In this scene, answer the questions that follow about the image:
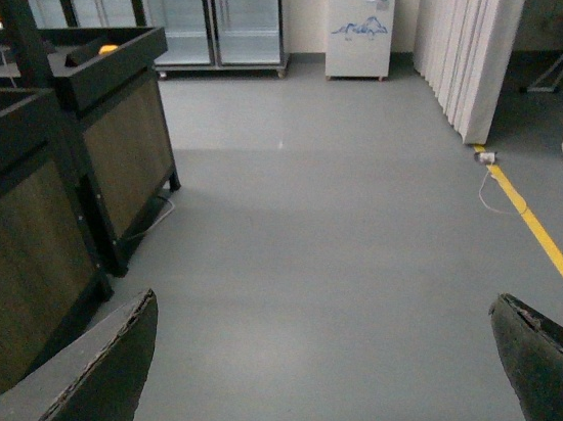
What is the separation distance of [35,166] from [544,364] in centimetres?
114.9

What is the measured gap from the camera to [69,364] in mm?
72

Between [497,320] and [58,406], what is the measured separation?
0.306 feet

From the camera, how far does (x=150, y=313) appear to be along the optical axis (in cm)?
9.5

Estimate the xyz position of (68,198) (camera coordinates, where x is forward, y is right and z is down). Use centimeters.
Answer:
(113.3, -58.8, -3.2)

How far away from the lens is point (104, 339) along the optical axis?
7.9 centimetres

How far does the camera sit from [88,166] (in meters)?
1.204

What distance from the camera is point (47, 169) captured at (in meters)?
1.056

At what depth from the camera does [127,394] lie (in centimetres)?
8.5

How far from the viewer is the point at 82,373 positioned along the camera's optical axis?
7.0 cm

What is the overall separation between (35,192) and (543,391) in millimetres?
1144

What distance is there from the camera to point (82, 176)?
1.189 metres

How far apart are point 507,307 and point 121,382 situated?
0.282ft

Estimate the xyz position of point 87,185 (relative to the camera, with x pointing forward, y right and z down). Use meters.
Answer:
(1.197, -0.565, -0.073)

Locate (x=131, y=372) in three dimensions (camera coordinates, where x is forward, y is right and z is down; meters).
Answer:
(0.085, -0.031, 0.034)

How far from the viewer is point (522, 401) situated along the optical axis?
0.087 m
